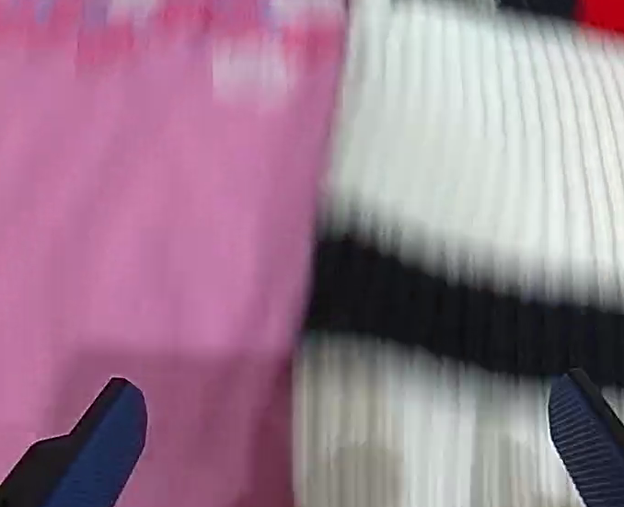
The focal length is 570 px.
The image puts the spot at pixel column 608, row 203 at a depth of 202 millimeters.
The image puts the spot at pixel column 449, row 297 at a depth of 176 millimeters.
The image puts the spot at pixel column 436, row 272 at a depth of 181 millimeters.
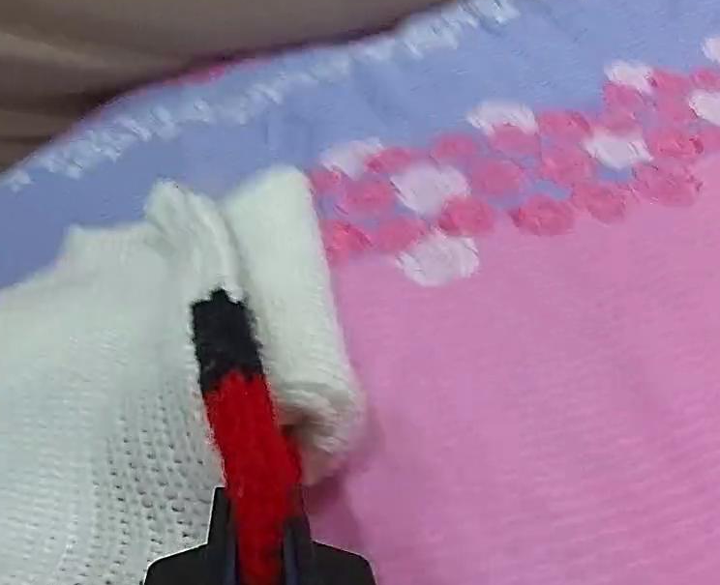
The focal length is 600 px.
The image puts the spot at pixel column 122, row 43 at a depth of 495 millimeters.
The image puts the spot at pixel column 209, row 26 at a depth of 498 millimeters.
The image puts the spot at pixel column 619, row 461 at a depth of 177 millimeters.
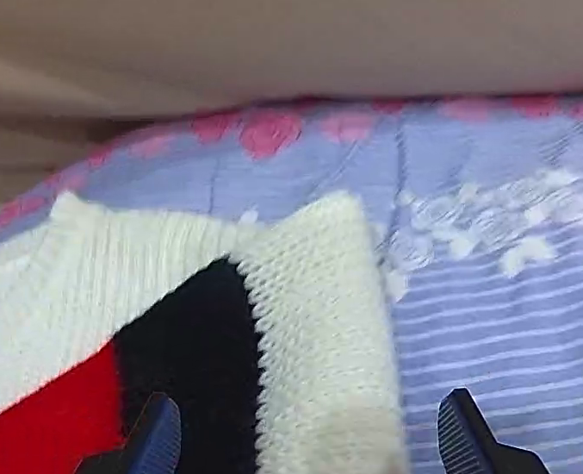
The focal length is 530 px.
The image puts the spot at pixel column 29, row 383 at a depth of 191 millimeters.
The image puts the spot at pixel column 29, row 32 at a depth of 238 millimeters.
The image puts the spot at pixel column 539, row 54 at a depth of 231 millimeters.
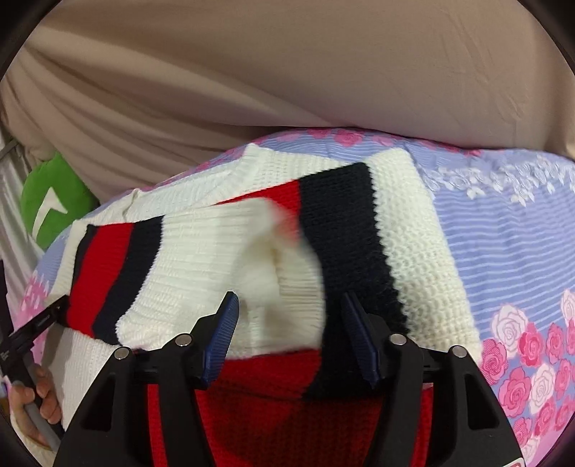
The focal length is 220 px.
The image puts the spot at pixel column 178, row 252 at a depth of 162 millimeters.
The image puts the spot at pixel column 417, row 182 at a depth of 150 millimeters.
The image puts the spot at pixel column 243, row 343 at a depth of 114 millimeters.
